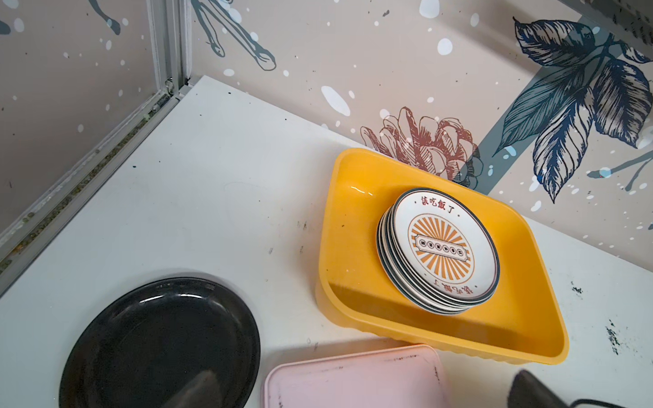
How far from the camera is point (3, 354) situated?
278 millimetres

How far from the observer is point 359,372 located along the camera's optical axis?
31.1 centimetres

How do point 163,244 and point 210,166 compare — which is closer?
point 163,244

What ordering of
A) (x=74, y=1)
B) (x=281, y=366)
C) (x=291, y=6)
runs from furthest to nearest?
(x=291, y=6)
(x=74, y=1)
(x=281, y=366)

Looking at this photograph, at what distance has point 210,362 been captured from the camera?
0.994 ft

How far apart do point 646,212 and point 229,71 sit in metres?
0.878

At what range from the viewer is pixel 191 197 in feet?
1.345

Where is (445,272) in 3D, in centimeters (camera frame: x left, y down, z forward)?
(-16.4, 8.9, 39.8)

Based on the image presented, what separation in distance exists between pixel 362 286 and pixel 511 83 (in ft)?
1.280

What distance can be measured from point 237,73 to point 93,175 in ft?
0.853

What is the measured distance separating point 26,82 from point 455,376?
22.07 inches

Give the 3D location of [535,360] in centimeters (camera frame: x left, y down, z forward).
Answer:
(-24.8, 17.5, 32.8)

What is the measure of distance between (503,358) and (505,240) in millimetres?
209

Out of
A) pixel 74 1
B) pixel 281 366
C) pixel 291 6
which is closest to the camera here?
pixel 281 366

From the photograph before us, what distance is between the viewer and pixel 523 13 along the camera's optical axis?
406mm

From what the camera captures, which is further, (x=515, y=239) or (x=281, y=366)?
(x=515, y=239)

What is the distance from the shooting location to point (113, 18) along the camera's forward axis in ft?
1.376

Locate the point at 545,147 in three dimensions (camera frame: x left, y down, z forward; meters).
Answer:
(-0.412, -0.099, 0.528)

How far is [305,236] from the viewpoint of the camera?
0.424m

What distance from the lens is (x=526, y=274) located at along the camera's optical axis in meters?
0.448

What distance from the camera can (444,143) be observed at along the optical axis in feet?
1.852

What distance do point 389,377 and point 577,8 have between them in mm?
391

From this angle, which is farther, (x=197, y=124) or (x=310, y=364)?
(x=197, y=124)
